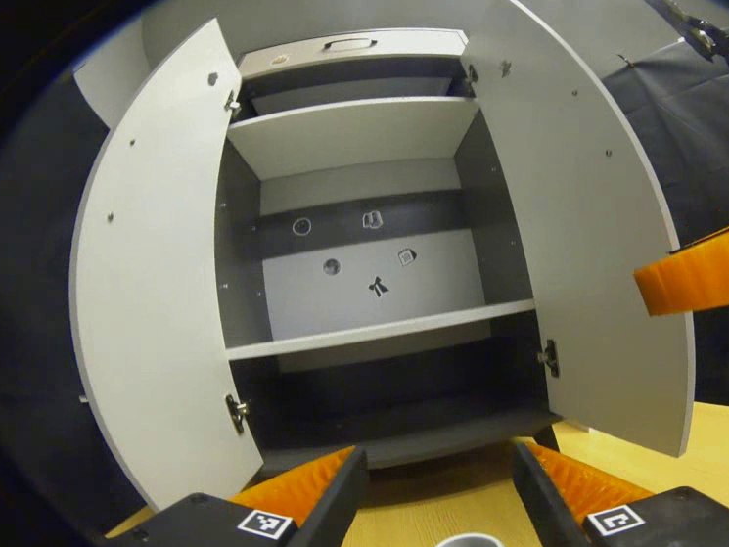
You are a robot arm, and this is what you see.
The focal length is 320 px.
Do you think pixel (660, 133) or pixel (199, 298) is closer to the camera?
Pixel (199, 298).

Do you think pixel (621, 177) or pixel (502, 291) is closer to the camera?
Pixel (621, 177).

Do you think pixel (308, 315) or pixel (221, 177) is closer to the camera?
Pixel (221, 177).

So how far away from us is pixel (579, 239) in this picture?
~0.284 meters.

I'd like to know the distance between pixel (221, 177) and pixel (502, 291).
~0.589 meters.

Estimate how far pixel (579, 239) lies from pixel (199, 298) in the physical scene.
~0.465 meters.

